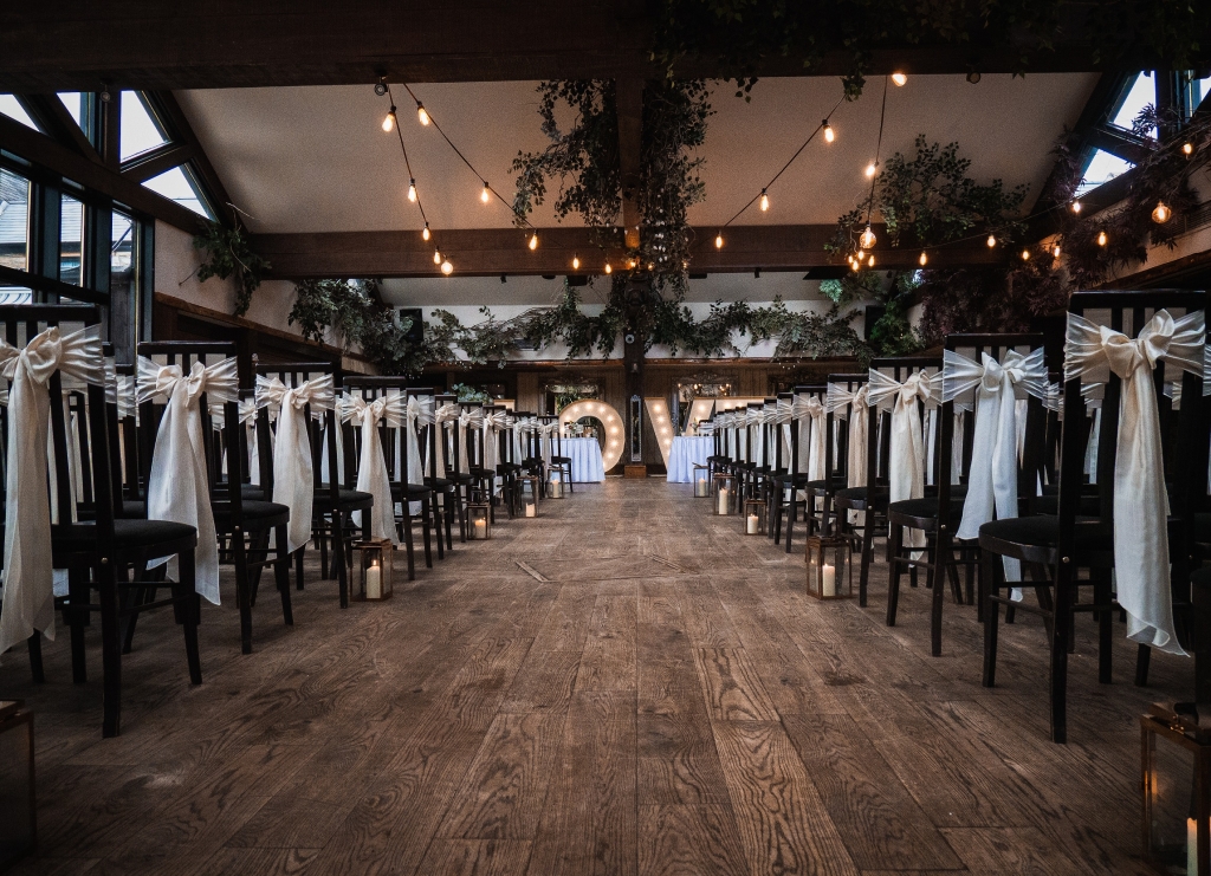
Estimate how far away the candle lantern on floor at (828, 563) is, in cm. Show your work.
Opposite edges: (828, 536), (828, 598)
True size ≈ 26.4 cm
Size in pixels = 598 - 536 = 62 px
Focal length ≈ 800 px
Distance from the camera = focal length × true size / size in pixels = 800 × 26.4 / 62 = 340.6 cm
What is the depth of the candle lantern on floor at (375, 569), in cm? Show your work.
Opposite edges: (373, 539), (372, 601)
True size ≈ 26.5 cm
Size in pixels = √((373 - 372)² + (601 - 539)²) = 62 px
Distance from the camera = focal length × true size / size in pixels = 800 × 26.5 / 62 = 341.9 cm
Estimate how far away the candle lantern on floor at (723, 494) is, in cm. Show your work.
Opposite edges: (723, 472), (725, 515)
True size ≈ 40.7 cm
Size in pixels = √((725 - 723)² + (515 - 472)²) = 43 px
Distance from the camera = focal length × true size / size in pixels = 800 × 40.7 / 43 = 757.2 cm
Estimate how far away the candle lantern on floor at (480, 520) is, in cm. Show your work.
Opposite edges: (478, 502), (478, 539)
True size ≈ 26.6 cm
Size in pixels = 539 - 502 = 37 px
Distance from the camera = focal length × true size / size in pixels = 800 × 26.6 / 37 = 575.1 cm
